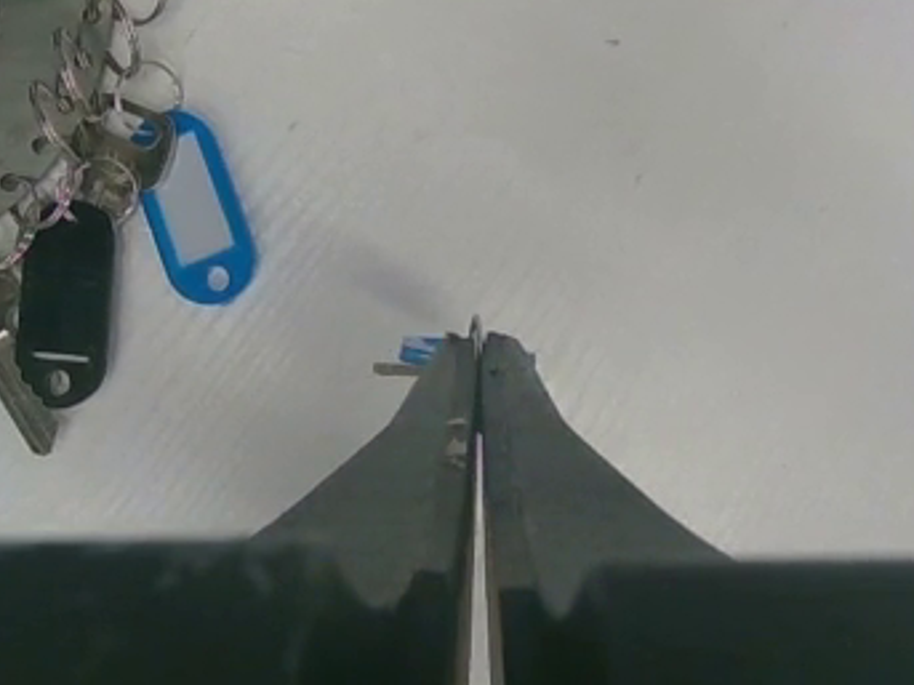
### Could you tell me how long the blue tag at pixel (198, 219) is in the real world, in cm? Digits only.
3.9

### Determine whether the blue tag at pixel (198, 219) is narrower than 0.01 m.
Nope.

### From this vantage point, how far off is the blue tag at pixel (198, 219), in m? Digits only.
0.254

